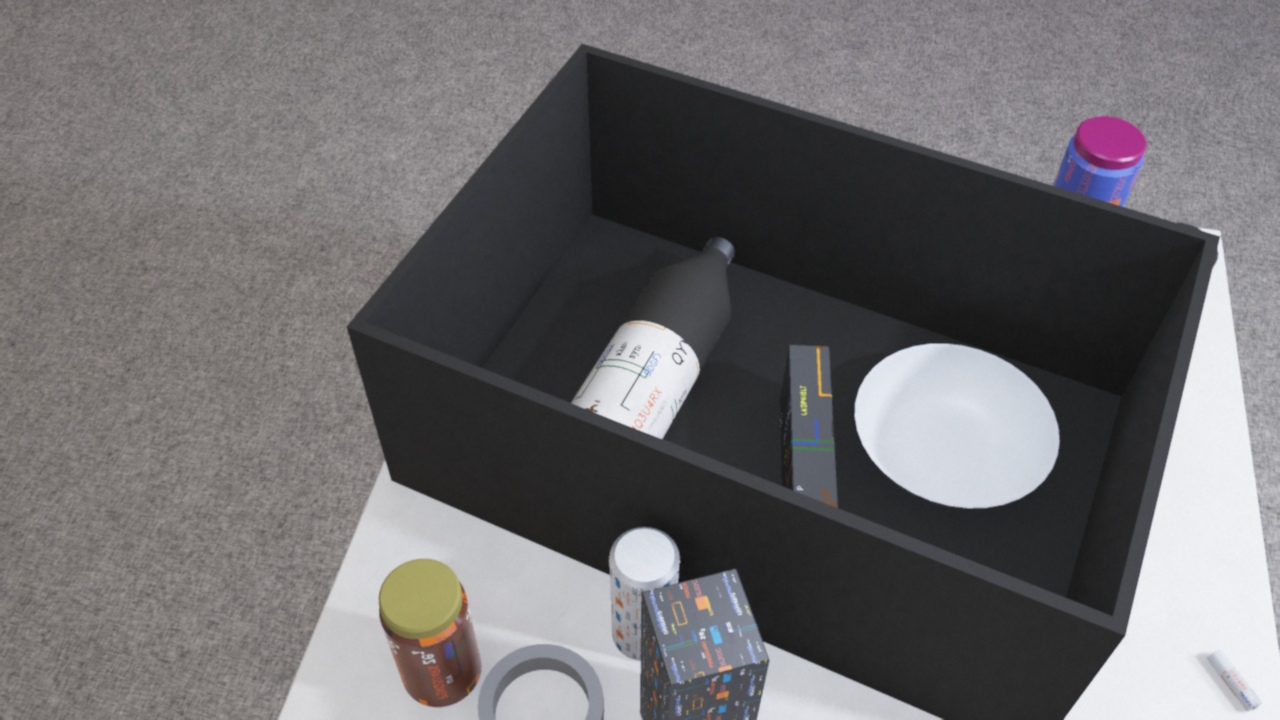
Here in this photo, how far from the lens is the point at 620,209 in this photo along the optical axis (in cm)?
128.1

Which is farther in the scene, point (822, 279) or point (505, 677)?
point (822, 279)

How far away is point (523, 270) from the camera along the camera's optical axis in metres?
1.182

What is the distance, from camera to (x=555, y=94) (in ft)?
3.629

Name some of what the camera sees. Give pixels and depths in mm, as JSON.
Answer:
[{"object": "bowl", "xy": [956, 426], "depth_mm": 1126}, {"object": "can", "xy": [634, 574], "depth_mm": 883}]

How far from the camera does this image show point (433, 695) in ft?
3.059

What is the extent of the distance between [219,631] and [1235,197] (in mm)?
1989

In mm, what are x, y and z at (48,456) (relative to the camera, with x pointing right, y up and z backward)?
(-952, -155, -1902)

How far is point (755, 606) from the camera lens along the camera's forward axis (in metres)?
0.955

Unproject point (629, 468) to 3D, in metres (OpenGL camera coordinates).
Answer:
(-0.008, -0.081, -0.886)

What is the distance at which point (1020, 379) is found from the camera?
111.6 cm

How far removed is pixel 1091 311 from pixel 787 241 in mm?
299

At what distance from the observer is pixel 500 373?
1.168 metres

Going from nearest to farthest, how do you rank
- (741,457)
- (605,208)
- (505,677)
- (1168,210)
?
(505,677)
(741,457)
(605,208)
(1168,210)

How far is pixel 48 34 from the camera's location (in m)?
2.596

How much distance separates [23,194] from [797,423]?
1.861 metres

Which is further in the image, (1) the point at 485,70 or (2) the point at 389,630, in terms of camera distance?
(1) the point at 485,70

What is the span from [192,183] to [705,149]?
1.482 m
